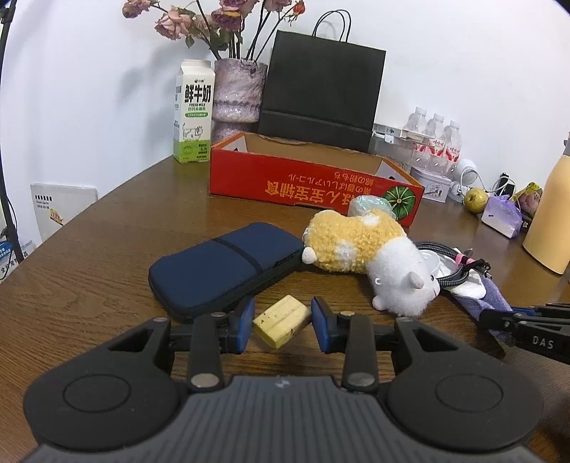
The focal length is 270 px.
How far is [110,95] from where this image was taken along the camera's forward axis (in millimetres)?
591

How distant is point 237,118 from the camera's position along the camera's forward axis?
0.53m

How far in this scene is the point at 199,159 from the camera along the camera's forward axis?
0.55 meters

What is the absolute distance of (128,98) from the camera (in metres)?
0.60

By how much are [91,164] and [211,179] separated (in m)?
0.64

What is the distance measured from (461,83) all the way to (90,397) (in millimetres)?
910

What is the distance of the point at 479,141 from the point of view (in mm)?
630

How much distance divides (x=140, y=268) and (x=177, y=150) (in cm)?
38.9

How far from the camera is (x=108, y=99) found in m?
0.60

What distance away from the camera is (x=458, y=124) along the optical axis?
58.8cm

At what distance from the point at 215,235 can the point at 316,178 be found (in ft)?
0.54

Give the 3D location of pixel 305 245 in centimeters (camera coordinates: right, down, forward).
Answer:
(2.0, 0.7, 24.2)

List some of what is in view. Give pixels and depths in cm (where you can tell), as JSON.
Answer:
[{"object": "black paper bag", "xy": [320, 89], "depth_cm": 51.1}, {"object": "navy pouch", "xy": [224, 265], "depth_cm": 19.4}, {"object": "yellow flask", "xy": [549, 213]}, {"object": "milk carton", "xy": [192, 114], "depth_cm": 49.0}, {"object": "small yellow block", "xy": [281, 320], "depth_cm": 14.3}, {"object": "yellow-and-white plush toy", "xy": [367, 256], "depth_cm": 22.8}]

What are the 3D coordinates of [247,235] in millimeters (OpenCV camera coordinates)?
(-33, -2, 236)

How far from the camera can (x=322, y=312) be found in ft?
0.40

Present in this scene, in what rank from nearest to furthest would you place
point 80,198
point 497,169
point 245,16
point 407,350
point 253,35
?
point 407,350, point 245,16, point 253,35, point 497,169, point 80,198

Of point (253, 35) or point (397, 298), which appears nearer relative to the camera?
point (397, 298)

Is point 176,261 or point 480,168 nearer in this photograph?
point 176,261
